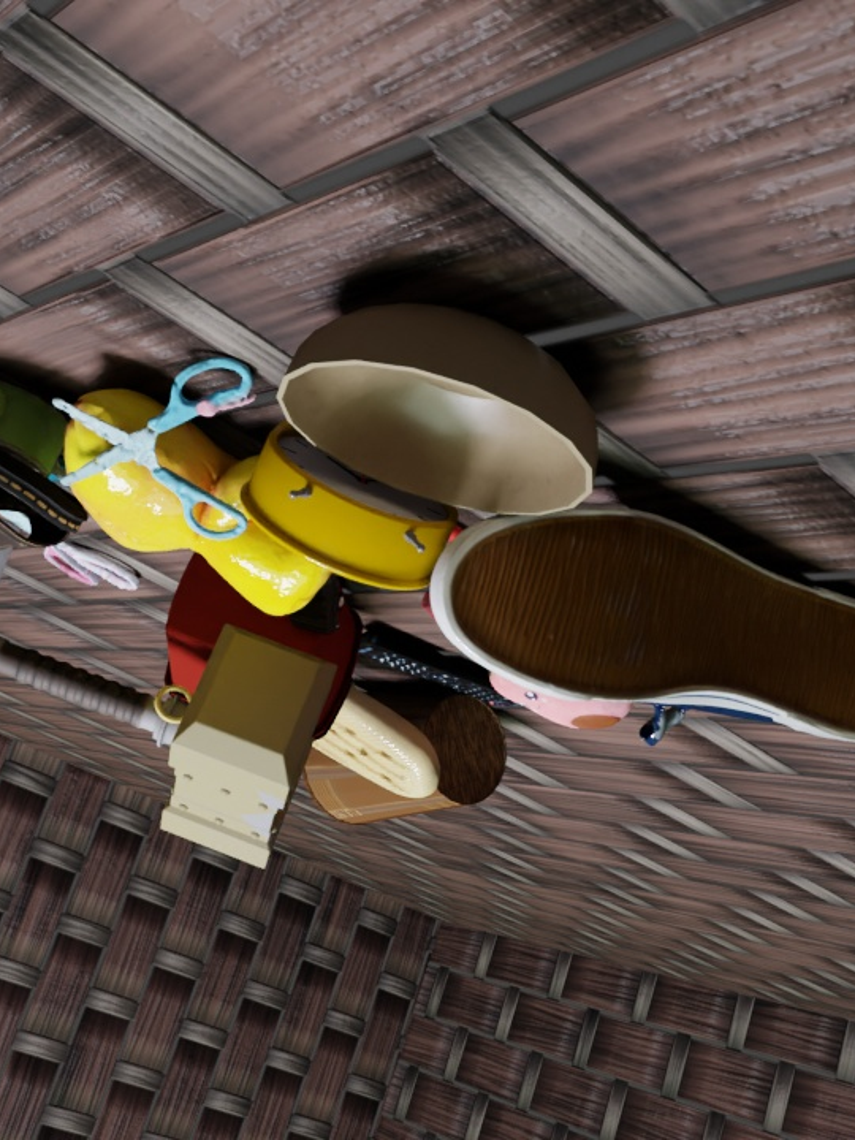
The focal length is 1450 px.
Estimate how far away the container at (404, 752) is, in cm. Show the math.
Edges: (307, 761), (506, 760)
Real size parallel to the image plane: about 18.8 cm
Apparent size = sqrt((506 - 307)^2 + (761 - 760)^2) = 199 px
Depth = focal length * real size / apparent size = 1450 * 18.8 / 199 = 137.0 cm
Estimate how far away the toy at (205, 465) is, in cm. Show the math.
Edges: (64, 431), (323, 582)
Real size parallel to the image plane: about 18.7 cm
Apparent size = sqrt((323 - 64)^2 + (582 - 431)^2) = 300 px
Depth = focal length * real size / apparent size = 1450 * 18.7 / 300 = 90.4 cm
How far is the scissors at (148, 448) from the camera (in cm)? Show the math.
Edges: (53, 401), (249, 401)
Real size parallel to the image plane: about 11.2 cm
Apparent size = 249 - 53 = 196 px
Depth = focal length * real size / apparent size = 1450 * 11.2 / 196 = 82.9 cm
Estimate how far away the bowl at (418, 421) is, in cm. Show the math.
Edges: (293, 356), (598, 458)
Real size parallel to the image plane: about 15.0 cm
Apparent size = sqrt((598 - 293)^2 + (458 - 356)^2) = 322 px
Depth = focal length * real size / apparent size = 1450 * 15.0 / 322 = 67.5 cm
